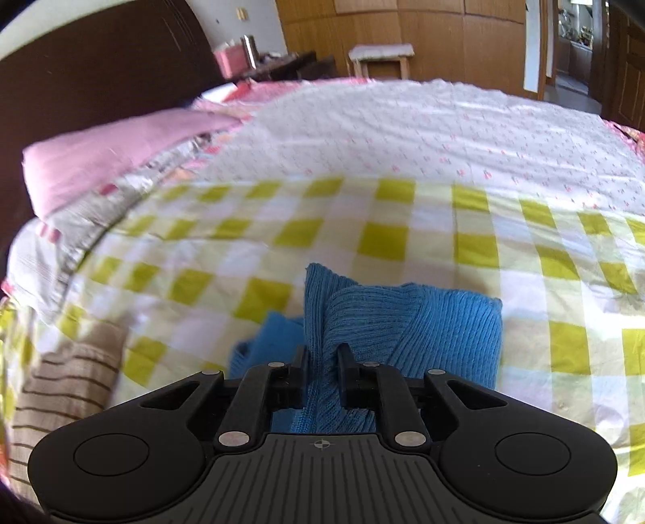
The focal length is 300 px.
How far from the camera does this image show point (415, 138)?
537 millimetres

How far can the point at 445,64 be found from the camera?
1.459 metres

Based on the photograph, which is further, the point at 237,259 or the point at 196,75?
the point at 196,75

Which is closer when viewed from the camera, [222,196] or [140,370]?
[140,370]

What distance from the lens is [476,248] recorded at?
31.9cm

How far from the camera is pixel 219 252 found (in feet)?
1.281

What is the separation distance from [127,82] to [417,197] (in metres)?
1.039

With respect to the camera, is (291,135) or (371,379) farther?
(291,135)

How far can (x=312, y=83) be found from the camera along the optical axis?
0.971 m

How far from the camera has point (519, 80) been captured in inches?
52.67

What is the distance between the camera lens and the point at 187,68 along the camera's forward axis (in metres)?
0.928

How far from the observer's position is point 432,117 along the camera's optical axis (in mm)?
606

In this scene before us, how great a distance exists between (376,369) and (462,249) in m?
0.278

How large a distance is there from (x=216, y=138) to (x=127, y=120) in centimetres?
32.8

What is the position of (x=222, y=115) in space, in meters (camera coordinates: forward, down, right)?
(0.777, -0.492, -0.306)

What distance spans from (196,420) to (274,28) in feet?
7.652

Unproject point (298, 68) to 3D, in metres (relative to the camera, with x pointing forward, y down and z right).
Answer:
(1.196, -1.013, -0.122)

